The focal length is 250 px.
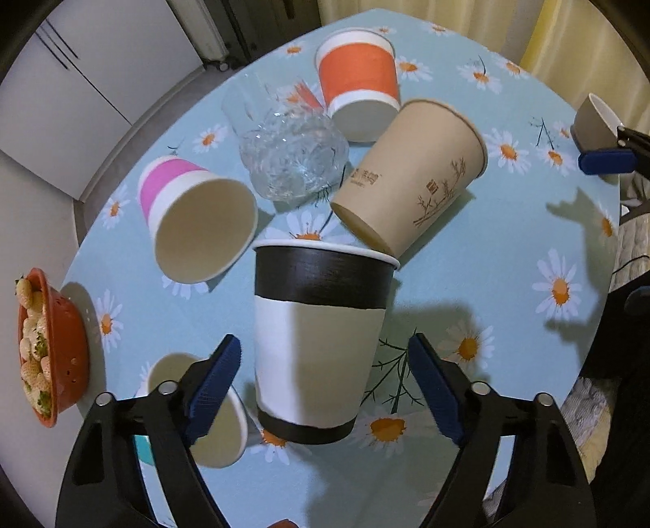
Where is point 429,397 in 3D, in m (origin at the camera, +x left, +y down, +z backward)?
(-0.041, 0.050, -0.085)

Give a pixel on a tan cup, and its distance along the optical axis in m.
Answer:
(410, 182), 0.115 m

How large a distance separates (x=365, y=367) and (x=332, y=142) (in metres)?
0.13

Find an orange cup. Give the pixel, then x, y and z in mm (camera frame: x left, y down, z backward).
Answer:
(358, 85), at (-22, -129, -137)

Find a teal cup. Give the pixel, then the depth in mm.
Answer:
[227,436], 121 mm

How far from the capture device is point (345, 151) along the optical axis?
149 millimetres

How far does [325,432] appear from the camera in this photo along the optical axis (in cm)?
9.8

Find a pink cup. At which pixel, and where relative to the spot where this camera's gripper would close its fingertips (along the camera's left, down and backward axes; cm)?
[195,219], offset (7.5, -6.5, 0.2)

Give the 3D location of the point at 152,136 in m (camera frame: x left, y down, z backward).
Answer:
(0.864, -0.671, -0.887)

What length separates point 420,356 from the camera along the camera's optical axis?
0.322 feet

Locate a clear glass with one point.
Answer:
(288, 162)

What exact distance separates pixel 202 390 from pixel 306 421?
0.05 metres

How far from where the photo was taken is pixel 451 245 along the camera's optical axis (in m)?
0.16

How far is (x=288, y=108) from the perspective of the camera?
13.0 centimetres

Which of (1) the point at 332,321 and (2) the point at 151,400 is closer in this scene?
(2) the point at 151,400

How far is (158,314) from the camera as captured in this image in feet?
0.58

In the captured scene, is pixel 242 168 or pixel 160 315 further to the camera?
pixel 242 168

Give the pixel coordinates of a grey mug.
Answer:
[595,121]

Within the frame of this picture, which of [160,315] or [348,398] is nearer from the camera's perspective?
[348,398]

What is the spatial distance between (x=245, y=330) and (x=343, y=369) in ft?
0.30

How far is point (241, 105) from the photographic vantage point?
0.442ft

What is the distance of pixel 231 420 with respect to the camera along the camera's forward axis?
0.14m

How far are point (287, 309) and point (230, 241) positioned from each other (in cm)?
9.2
